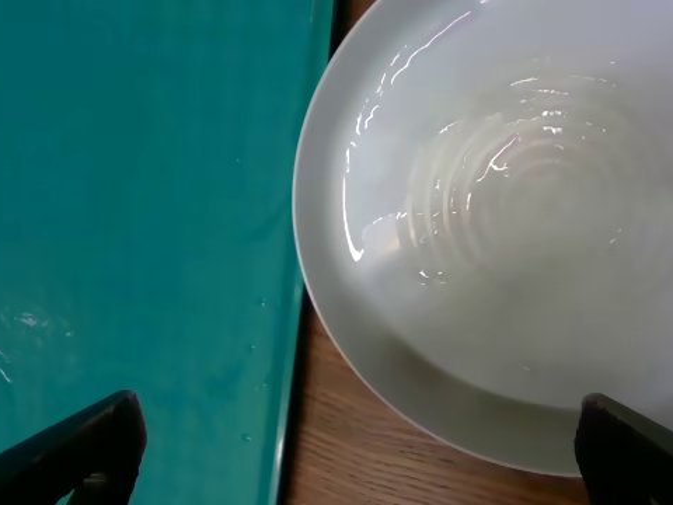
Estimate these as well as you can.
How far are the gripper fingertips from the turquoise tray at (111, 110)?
21.7 centimeters
